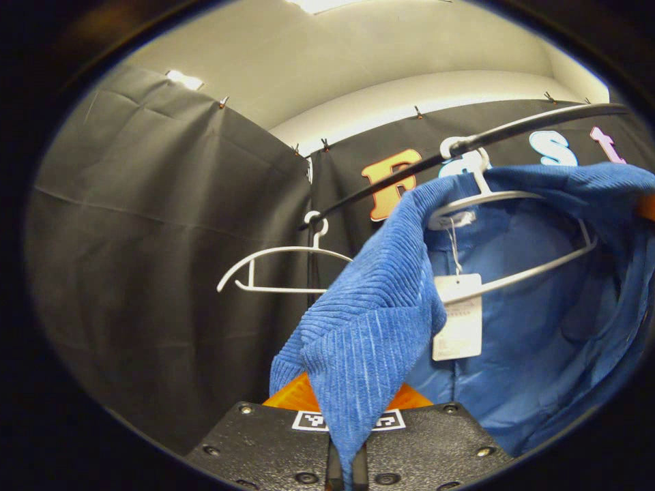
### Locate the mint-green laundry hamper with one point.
not in the image

### Please tell me the depth of the spot at pixel <456, 154> as seen from the camera. (in centimeters)
21.0

### How far does the blue corduroy garment at <528, 320> lie from the point of view of this shot in centimeters?
13.6

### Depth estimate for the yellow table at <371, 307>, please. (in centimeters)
not in view

